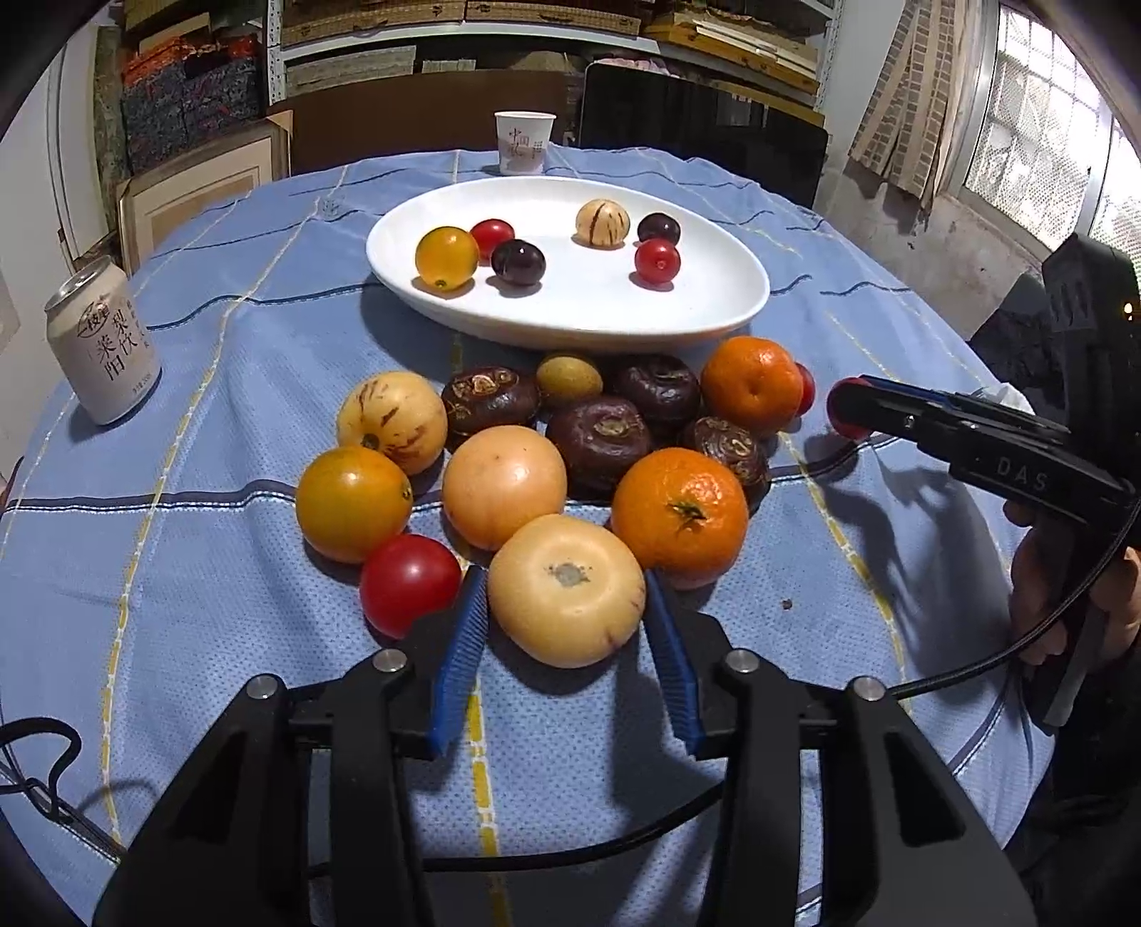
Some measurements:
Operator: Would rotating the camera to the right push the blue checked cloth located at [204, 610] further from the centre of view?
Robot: yes
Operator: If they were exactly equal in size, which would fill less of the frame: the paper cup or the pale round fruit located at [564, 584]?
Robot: the paper cup
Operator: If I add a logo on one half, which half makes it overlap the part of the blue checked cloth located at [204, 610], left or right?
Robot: left
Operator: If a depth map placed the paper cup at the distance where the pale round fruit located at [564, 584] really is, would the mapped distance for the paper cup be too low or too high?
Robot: too low
